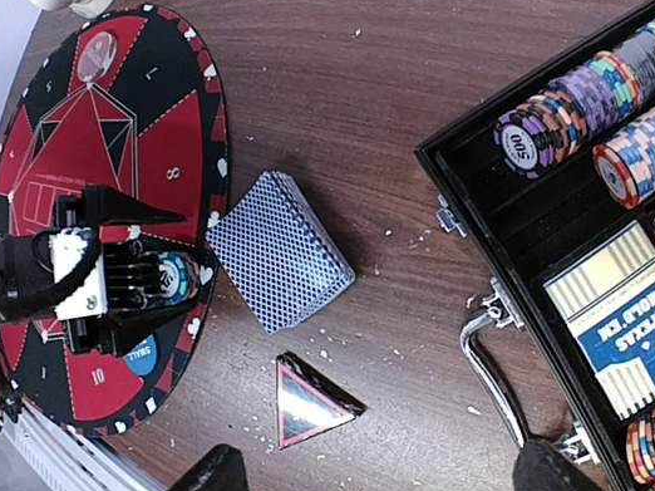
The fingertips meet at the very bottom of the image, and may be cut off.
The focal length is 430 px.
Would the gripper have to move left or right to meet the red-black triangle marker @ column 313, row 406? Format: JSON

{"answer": "left"}

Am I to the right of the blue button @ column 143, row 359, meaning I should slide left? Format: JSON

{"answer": true}

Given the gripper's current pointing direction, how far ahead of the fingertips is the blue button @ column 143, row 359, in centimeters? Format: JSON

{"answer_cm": 18.8}

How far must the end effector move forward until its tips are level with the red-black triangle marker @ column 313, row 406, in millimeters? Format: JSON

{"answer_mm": 137}

